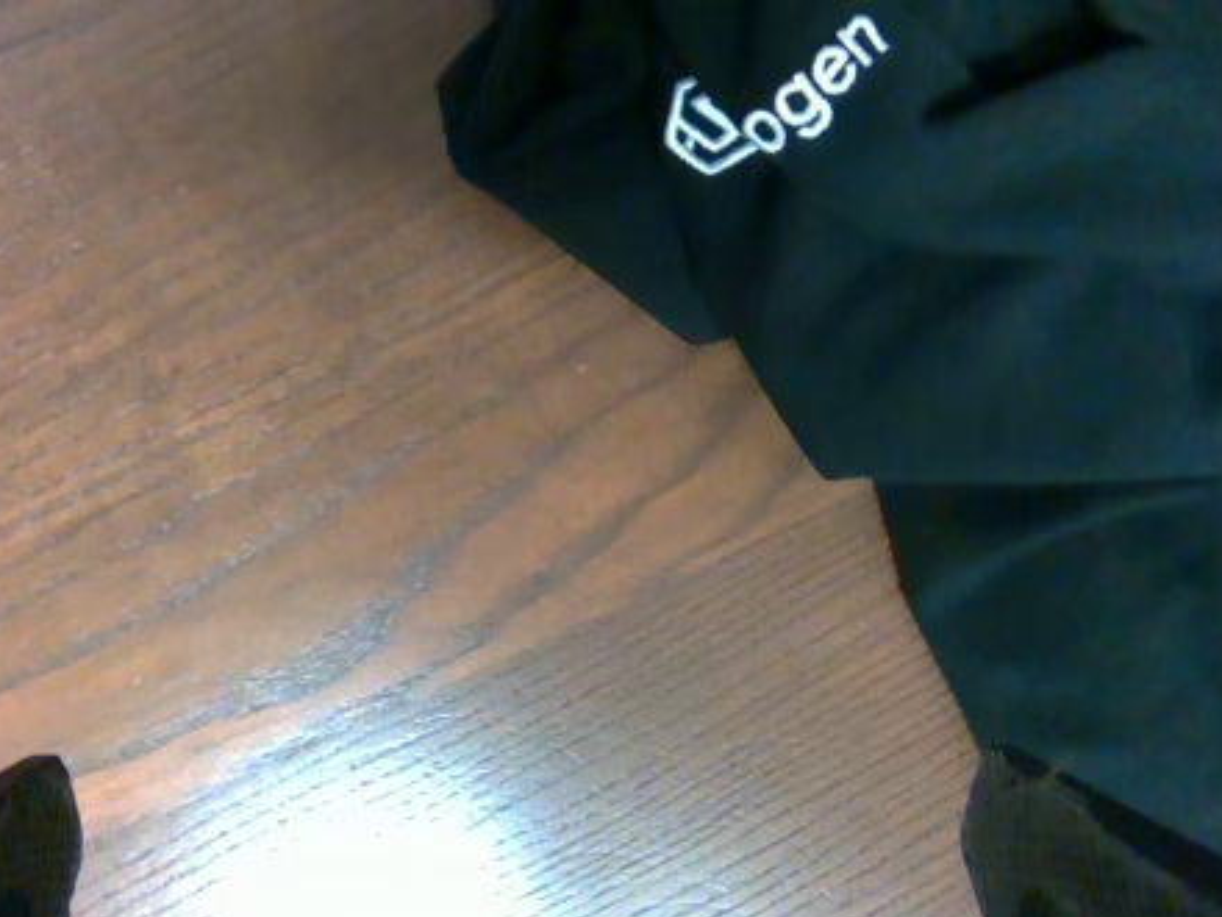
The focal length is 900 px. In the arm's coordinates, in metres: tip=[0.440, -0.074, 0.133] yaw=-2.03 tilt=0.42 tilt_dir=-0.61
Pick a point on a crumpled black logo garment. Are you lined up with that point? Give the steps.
Crumpled black logo garment: pixel (1078, 307)
Where the gripper would land: (477, 623)
Error right in the picture: about 0.137 m
Error up in the picture: about 0.079 m
Picture right, in the arm's axes = (cos(yaw), sin(yaw)) = (cos(-2.03), sin(-2.03)) = (-0.443, -0.896)
Picture up, in the arm's axes = (-sin(yaw), cos(yaw)) = (0.896, -0.443)
Move = error right * picture right + error up * picture up = 0.137 * (-0.443, -0.896) + 0.079 * (0.896, -0.443) = (0.010, -0.158) m
New position = tip + move = (0.440, -0.074) + (0.010, -0.158) = (0.450, -0.232) m
Distance to move = sqrt(0.010^2 + (-0.158)^2) = 0.158 m
Lined up (within 0.02 m)? 0.158 >= 0.02, so no
